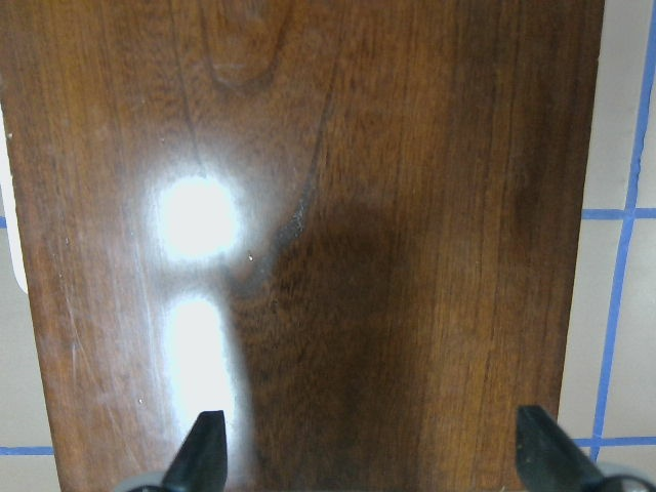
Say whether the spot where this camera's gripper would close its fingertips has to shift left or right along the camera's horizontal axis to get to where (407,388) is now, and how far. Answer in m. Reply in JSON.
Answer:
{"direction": "right", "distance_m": 0.026}

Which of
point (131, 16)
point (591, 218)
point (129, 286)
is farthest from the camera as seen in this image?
point (591, 218)

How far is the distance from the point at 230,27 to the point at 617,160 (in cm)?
37.8

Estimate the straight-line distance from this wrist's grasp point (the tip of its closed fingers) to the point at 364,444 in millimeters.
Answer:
96

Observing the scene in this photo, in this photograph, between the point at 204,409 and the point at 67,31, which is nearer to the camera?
the point at 67,31

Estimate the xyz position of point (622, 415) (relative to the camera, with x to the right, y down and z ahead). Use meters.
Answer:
(0.301, 0.173, 0.488)

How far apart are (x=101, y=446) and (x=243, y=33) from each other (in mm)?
213

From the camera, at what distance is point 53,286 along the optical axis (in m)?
0.222

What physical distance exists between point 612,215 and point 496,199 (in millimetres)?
289

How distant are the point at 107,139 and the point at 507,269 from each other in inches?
7.51

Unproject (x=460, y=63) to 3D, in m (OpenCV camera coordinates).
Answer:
(0.056, -0.079, 0.203)

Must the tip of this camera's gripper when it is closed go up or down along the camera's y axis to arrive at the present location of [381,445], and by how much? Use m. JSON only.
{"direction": "down", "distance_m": 0.045}

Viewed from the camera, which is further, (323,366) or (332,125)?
(323,366)

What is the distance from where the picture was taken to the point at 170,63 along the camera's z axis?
201 millimetres

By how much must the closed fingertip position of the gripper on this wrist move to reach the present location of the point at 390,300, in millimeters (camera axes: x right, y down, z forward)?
(16, -32, 67)

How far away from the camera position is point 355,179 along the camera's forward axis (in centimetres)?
21.4

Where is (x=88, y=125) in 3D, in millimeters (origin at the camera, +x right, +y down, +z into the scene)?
(-105, -53, 206)

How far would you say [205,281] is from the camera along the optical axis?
0.733 ft

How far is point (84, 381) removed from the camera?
0.768 feet

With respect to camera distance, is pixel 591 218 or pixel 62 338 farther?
pixel 591 218

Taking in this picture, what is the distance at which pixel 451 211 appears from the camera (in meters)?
0.218

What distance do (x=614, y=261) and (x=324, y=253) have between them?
0.354m

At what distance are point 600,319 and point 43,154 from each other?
47.7cm

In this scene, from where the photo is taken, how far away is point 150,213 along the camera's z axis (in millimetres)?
215

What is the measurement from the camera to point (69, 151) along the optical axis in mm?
208

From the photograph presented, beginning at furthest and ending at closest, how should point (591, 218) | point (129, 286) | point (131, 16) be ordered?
point (591, 218) > point (129, 286) > point (131, 16)

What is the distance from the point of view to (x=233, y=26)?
0.650 ft
